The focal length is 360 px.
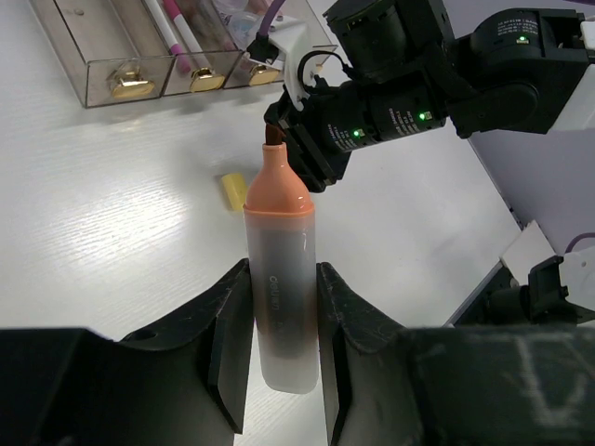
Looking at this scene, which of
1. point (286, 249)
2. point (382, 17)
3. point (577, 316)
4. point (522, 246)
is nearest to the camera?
point (286, 249)

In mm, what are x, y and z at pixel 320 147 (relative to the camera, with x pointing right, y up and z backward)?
(19, 76, -342)

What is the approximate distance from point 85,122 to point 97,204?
8.5cm

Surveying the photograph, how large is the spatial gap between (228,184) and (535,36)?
289 millimetres

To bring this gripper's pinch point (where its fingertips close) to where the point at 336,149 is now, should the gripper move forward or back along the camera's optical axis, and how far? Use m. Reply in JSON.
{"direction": "forward", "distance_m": 0.194}

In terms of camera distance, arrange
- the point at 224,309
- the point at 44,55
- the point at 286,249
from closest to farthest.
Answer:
1. the point at 224,309
2. the point at 286,249
3. the point at 44,55

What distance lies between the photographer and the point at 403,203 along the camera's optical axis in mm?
554

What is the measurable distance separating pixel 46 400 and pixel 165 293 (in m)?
0.320

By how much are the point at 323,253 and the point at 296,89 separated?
198mm

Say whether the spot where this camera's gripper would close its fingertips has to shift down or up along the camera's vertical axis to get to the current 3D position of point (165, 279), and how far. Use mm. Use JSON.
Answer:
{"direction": "down", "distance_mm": 31}

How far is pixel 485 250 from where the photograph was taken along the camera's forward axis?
0.633 metres

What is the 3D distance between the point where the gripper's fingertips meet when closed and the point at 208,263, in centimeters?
22.9

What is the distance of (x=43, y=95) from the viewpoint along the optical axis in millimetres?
331

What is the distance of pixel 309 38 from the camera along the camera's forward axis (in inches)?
12.41

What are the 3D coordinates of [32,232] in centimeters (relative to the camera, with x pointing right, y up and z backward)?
(-21.7, -0.4, -29.2)

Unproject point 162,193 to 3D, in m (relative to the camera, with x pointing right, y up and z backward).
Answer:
(-0.137, 0.034, -0.361)

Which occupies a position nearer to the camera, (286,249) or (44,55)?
(286,249)

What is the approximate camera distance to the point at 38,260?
0.288 meters

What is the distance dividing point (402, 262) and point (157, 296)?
1.075 feet

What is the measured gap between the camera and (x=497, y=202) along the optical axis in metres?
0.712

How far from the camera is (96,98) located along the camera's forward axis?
339 mm

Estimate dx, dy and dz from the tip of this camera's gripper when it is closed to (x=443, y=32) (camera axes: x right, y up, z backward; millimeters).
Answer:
(107, 154, -104)

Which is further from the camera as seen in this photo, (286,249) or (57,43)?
(57,43)

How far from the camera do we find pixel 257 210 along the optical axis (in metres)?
0.115

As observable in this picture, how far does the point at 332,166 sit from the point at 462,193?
396mm

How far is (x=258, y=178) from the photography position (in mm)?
114
